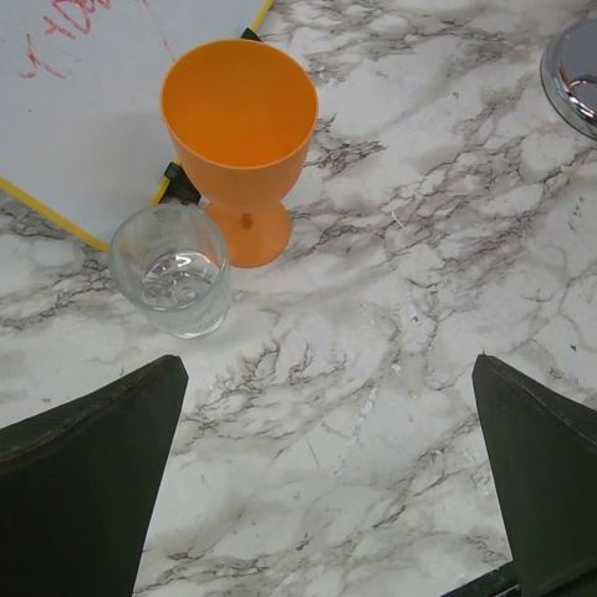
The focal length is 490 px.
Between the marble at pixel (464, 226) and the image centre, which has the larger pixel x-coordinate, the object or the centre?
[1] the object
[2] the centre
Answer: 1
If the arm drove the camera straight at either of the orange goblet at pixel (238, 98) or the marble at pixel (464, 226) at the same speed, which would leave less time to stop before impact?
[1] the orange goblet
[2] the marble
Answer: 1
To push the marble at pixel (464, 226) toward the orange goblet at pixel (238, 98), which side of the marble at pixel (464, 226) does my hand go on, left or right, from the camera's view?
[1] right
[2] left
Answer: 1
